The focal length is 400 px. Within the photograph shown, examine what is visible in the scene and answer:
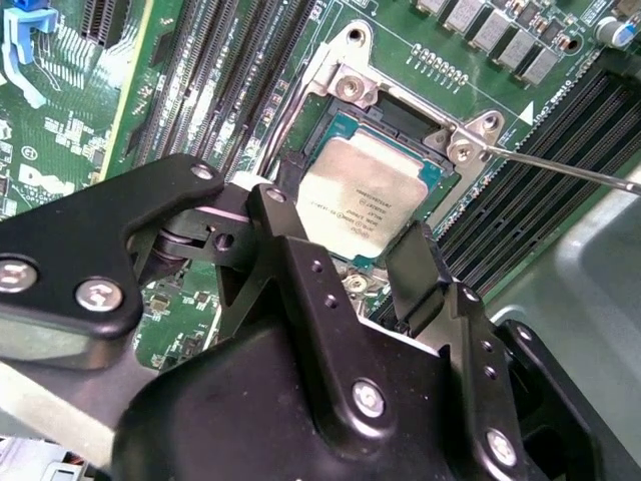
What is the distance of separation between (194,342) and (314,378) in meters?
0.151

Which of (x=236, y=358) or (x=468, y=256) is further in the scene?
(x=468, y=256)

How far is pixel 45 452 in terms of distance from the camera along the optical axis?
0.700 feet

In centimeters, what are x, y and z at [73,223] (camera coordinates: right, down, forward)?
(-4.4, -0.3, 7.0)

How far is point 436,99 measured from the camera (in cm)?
13.3

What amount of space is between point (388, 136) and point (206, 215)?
0.069 metres

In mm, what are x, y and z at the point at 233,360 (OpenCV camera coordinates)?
(-14, 20, 64)

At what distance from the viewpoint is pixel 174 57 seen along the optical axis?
120 millimetres

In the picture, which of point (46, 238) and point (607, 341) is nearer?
point (46, 238)

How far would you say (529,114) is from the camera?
13.7 centimetres

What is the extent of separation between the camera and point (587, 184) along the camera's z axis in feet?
0.493

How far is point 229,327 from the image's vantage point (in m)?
0.102

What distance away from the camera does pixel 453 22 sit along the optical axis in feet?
0.373

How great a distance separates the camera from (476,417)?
2.81 inches

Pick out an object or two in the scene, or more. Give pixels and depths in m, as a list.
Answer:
- cpu [366,191]: 0.143 m
- thin lever rod [571,168]: 0.106 m

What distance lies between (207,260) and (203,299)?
8.3 cm

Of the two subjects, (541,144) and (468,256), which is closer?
(541,144)
